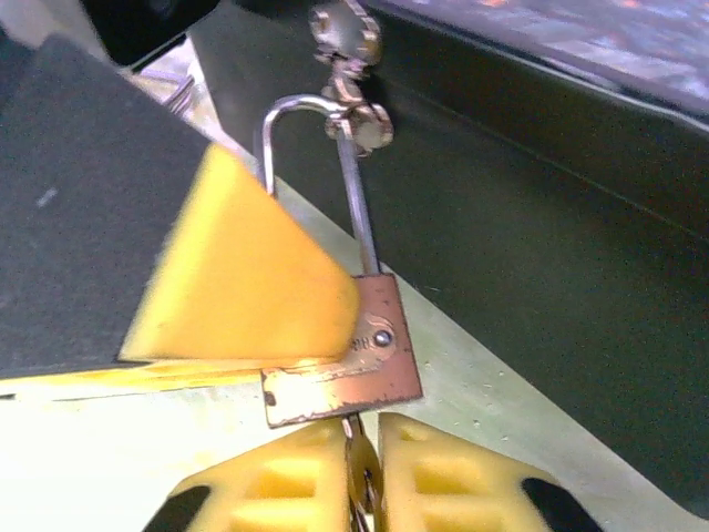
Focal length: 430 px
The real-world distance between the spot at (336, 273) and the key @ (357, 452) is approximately 3.3 centimetres.
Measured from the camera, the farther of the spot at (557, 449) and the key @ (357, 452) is the spot at (557, 449).
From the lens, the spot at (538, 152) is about 8.3 centimetres away.
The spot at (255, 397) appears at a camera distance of 14.9 centimetres.
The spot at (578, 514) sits 5.5 centimetres from the camera.
